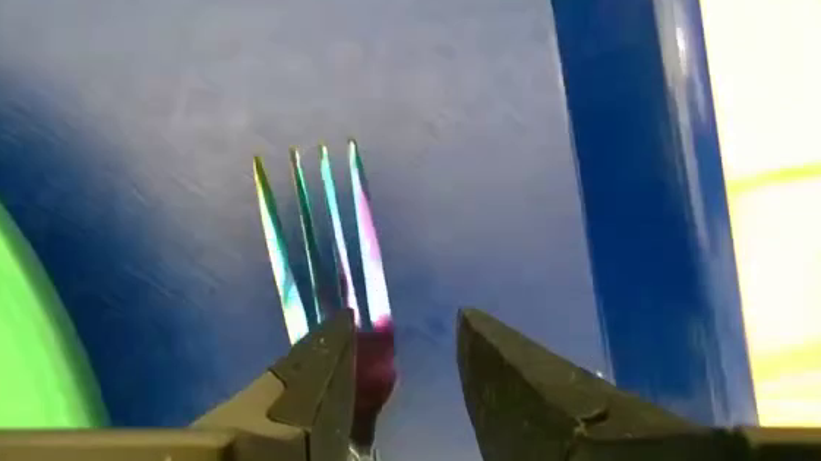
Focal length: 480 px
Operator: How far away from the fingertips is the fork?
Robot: 1.0 in
